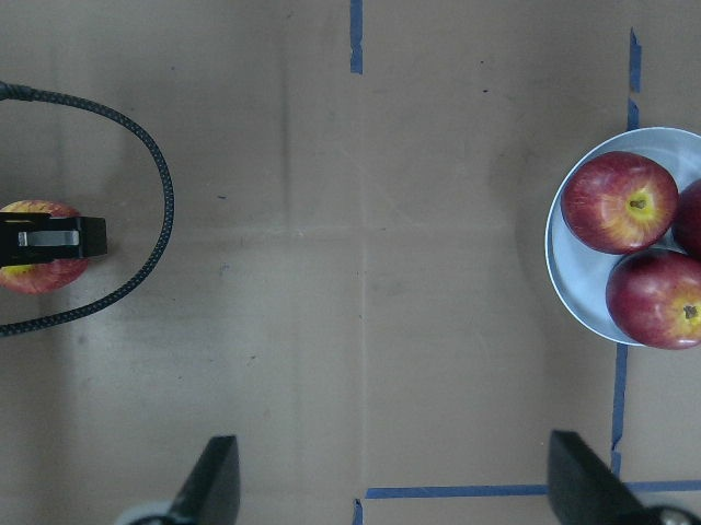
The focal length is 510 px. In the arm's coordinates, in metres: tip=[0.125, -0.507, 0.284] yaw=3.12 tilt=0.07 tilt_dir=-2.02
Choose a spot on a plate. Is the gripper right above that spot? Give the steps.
Plate: pixel (577, 268)
Spot straight below the gripper: (360, 317)
Gap right in the image: about 0.186 m
Gap up in the image: about 0.040 m
Image right, in the arm's axes = (cos(yaw), sin(yaw)) = (cos(3.12), sin(3.12)) = (-1.000, 0.022)
Image up, in the arm's axes = (-sin(yaw), cos(yaw)) = (-0.022, -1.000)
Move = gap right * image right + gap up * image up = 0.186 * (-1.000, 0.022) + 0.040 * (-0.022, -1.000) = (-0.187, -0.036) m
Target = tip + move = (0.125, -0.507) + (-0.187, -0.036) = (-0.062, -0.543) m
Distance to move = sqrt((-0.187)^2 + (-0.036)^2) = 0.190 m
Lined up (within 0.02 m)? 0.190 >= 0.02, so no
